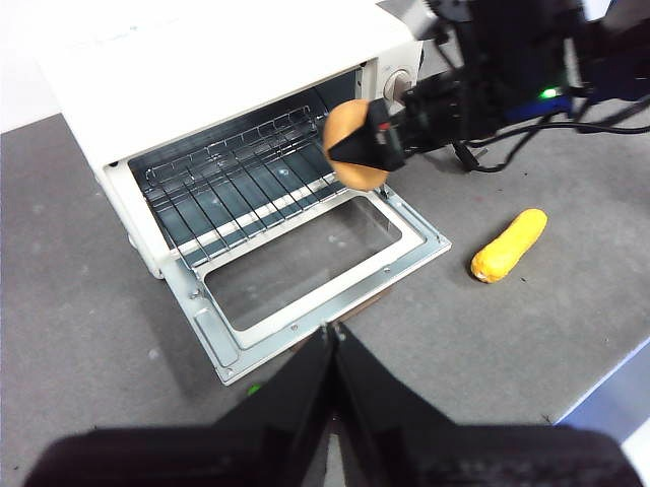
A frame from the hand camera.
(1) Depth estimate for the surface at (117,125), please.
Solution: 40.8 centimetres.
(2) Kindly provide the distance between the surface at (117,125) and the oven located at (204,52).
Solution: 13.0 centimetres.
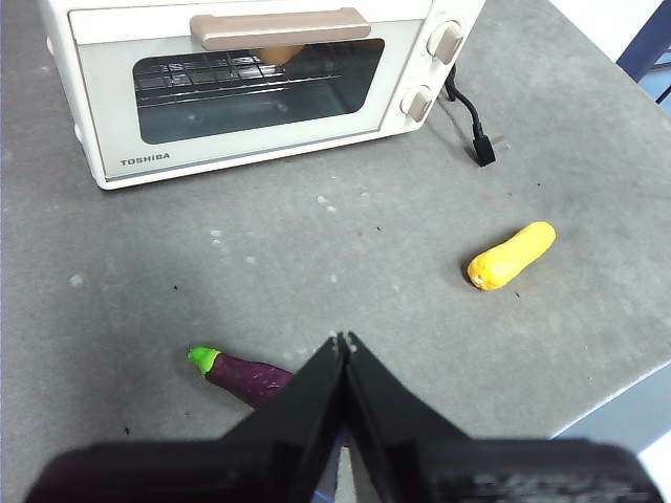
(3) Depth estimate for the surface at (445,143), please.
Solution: 61.9 centimetres.
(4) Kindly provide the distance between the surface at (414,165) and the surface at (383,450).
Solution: 53.4 centimetres.
